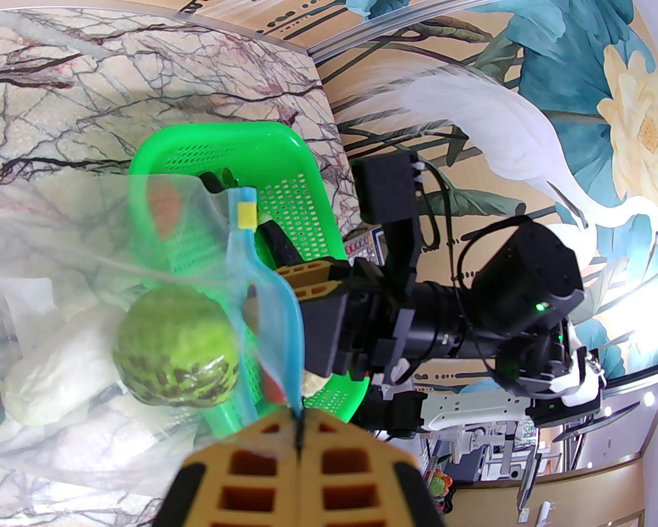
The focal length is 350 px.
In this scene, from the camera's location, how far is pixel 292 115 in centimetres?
59.6

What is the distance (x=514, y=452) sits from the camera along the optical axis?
2.256 feet

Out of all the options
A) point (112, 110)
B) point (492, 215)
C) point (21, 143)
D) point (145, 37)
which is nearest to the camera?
point (21, 143)

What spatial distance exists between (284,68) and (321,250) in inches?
15.61

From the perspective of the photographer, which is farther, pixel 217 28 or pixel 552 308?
pixel 217 28

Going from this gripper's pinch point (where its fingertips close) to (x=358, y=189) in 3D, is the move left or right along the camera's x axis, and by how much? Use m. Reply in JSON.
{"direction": "right", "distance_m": 0.042}

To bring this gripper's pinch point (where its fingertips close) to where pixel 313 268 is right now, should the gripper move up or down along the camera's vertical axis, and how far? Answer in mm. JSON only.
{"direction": "up", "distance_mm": 35}

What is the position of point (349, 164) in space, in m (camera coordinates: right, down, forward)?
(0.122, -0.214, 0.810)

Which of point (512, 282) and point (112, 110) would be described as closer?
point (512, 282)

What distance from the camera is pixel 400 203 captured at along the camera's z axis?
19.8 centimetres

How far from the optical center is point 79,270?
0.829 feet

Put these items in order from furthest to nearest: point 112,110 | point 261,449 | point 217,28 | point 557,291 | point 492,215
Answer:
point 492,215 > point 217,28 > point 112,110 > point 557,291 > point 261,449

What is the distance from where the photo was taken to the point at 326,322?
19.6cm

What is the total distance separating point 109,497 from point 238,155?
1.317 ft

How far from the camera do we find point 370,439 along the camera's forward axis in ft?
0.229

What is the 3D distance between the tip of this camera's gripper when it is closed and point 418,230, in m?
0.150

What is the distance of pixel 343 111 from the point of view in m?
0.783

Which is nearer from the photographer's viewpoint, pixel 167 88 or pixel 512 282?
pixel 512 282

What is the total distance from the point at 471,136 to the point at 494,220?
192 mm

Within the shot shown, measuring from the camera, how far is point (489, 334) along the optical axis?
21.2 cm

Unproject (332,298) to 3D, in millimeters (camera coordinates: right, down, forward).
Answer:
(19, 25, 192)

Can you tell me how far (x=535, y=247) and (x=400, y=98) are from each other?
64.0 cm

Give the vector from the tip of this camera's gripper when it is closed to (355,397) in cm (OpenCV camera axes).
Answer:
(8.1, 14.6, 33.6)

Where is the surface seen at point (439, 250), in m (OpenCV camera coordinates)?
(0.329, -0.006, 0.760)

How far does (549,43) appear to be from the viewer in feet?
1.524

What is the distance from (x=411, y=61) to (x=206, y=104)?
504mm

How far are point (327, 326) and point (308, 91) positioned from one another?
1.965 feet
